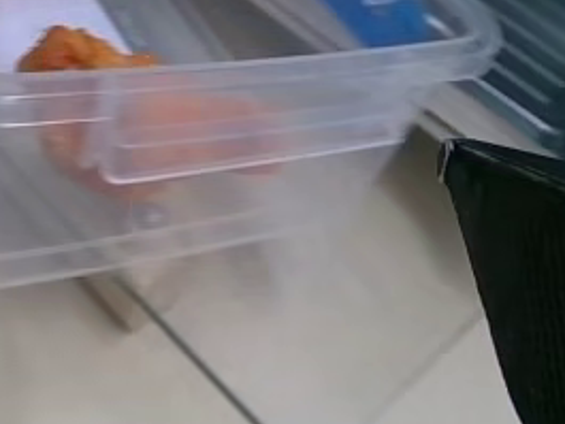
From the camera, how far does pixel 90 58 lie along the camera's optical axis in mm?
222

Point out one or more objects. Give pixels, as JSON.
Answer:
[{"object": "container", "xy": [90, 30]}]

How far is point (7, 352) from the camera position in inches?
8.12

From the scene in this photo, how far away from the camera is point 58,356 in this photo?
0.210m

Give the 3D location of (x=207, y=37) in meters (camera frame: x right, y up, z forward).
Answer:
(-0.027, 0.065, 0.310)

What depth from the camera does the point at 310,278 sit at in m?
0.253

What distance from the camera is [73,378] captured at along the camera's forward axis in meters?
0.207

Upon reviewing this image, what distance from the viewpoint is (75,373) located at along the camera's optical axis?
8.20 inches

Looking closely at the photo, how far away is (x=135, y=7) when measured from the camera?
30.8 cm

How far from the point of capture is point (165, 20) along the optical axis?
30.9 cm

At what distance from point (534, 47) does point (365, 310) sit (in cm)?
15.0

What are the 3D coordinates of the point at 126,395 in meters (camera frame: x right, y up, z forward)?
(-0.038, -0.045, 0.209)
